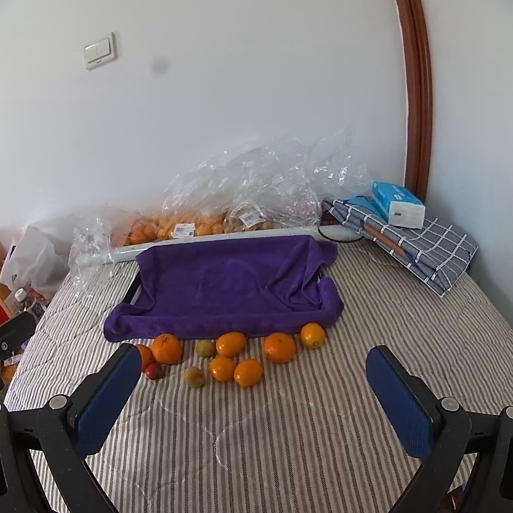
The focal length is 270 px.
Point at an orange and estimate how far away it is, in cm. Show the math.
Location: (278, 345)
Edge pixels: (263, 348), (295, 348)
Size in pixels = 295 − 263 = 32 px
Physical size ≈ 4.1 cm
Depth = focal length × physical size ÷ size in pixels = 270 × 4.1 ÷ 32 = 34.6 cm
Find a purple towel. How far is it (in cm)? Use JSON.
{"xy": [254, 286], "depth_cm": 44.9}
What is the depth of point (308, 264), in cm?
44.8
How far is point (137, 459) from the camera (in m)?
0.229
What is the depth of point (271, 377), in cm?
31.6
